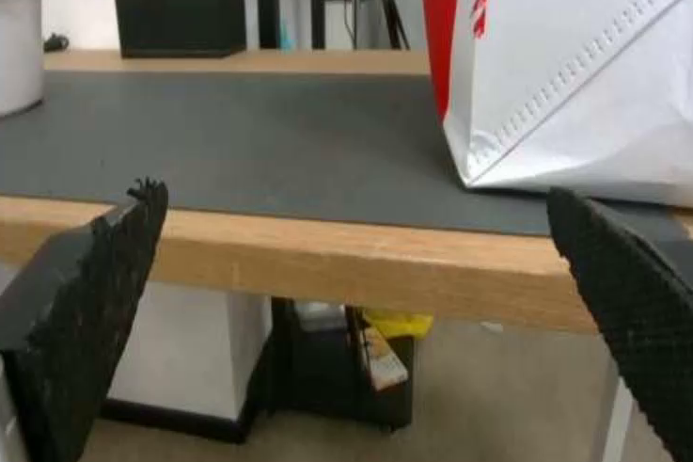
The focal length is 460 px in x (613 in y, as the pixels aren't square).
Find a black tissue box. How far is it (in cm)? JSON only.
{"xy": [175, 20], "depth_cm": 77.9}
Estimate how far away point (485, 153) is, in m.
0.248
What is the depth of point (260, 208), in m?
0.254
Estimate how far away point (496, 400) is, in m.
1.264
